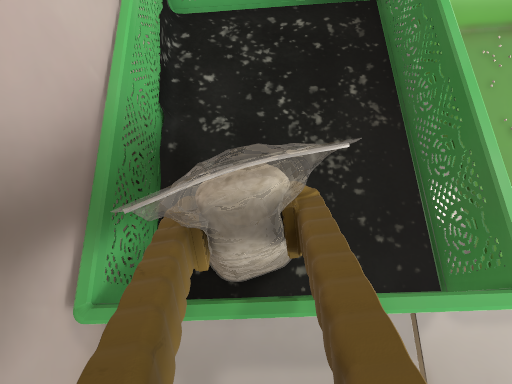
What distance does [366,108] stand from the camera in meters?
0.37

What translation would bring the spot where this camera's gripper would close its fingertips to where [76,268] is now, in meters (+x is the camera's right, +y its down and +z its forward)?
(-0.118, 0.035, 0.007)

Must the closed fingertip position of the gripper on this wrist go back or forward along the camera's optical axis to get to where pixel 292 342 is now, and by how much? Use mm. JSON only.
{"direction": "forward", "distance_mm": 60}

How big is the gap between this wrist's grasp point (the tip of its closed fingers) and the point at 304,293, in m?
0.11

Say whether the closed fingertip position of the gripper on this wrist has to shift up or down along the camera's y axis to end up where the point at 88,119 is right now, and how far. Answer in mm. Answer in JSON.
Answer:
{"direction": "up", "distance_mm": 74}

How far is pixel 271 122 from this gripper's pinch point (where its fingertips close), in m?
0.17

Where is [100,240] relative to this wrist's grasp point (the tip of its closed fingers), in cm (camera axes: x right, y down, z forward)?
(-9.8, 1.4, 0.1)

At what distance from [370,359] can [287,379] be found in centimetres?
22.9

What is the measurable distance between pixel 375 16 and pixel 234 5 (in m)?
0.17

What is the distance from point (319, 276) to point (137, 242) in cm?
20.8

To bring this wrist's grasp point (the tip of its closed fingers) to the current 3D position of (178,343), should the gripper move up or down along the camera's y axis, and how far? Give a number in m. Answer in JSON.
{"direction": "down", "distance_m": 0.040}

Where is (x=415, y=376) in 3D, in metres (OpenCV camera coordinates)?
(0.035, 0.041, 0.076)

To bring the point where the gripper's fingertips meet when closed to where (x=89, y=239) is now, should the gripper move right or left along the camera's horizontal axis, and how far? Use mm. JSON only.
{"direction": "left", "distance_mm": 105}

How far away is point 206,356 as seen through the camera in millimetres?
292

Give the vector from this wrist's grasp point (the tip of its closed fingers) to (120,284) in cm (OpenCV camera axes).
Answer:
(-9.5, 5.1, 2.6)

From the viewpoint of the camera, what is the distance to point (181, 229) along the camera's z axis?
0.19 m

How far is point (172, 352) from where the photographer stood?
121 millimetres

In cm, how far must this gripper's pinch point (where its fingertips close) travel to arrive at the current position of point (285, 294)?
10.6

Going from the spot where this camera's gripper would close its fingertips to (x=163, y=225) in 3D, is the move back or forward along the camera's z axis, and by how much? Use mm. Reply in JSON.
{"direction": "back", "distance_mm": 31}

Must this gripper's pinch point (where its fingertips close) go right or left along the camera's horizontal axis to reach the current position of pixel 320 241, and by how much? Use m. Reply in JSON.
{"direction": "right", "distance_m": 0.036}
